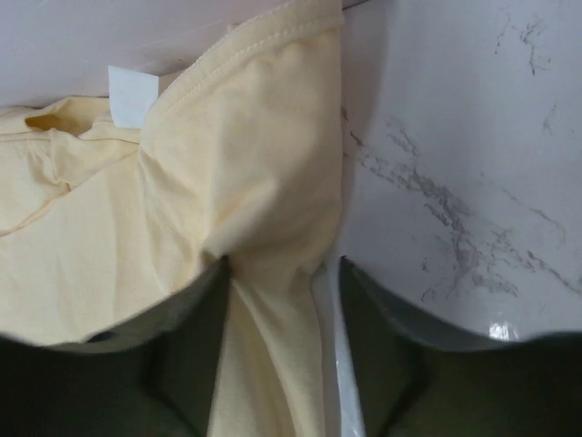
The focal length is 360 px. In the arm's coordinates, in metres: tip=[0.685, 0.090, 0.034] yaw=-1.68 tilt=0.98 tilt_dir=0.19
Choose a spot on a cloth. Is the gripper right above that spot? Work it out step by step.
Cloth: at (115, 214)
Where the gripper would land: (284, 269)
Offset right in the image ≈ -0.114 m
Offset up in the image ≈ 0.027 m
Image right, in the arm's axes = (cos(yaw), sin(yaw)) = (cos(-1.68), sin(-1.68)) = (-0.109, -0.994)
Image up, in the arm's axes = (-sin(yaw), cos(yaw)) = (0.994, -0.109)
Move = offset right × image right + offset up × image up = -0.114 × (-0.109, -0.994) + 0.027 × (0.994, -0.109) = (0.039, 0.110) m
New position = tip + move = (0.685, 0.090) + (0.039, 0.110) = (0.724, 0.200) m
Length of the move = √(0.039² + 0.110²) = 0.117 m
Lined up (within 0.02 m)? 0.117 ≥ 0.02, so no
